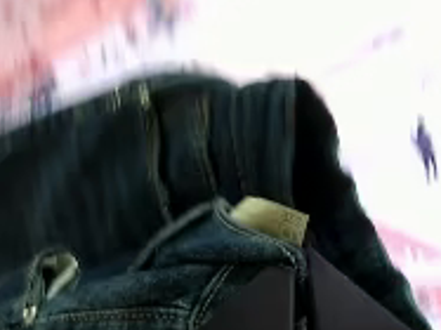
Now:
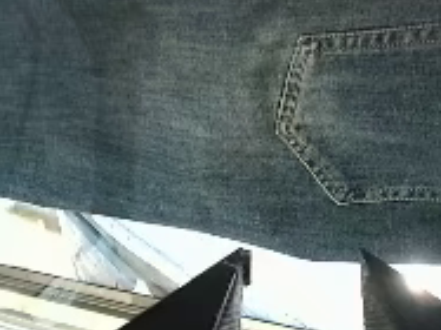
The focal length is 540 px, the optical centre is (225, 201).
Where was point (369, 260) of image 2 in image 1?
on the gripper
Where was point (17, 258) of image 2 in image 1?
out of view
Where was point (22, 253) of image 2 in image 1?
out of view
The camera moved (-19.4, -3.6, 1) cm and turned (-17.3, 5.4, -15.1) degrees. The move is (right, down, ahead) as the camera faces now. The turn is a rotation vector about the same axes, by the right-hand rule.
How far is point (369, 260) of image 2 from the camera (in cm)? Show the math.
In image 1: it moves with the camera, so can't triangulate
Depth ~ 15.2 cm
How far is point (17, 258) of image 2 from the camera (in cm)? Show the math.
In image 1: out of view, so can't triangulate
Depth ~ 53.1 cm
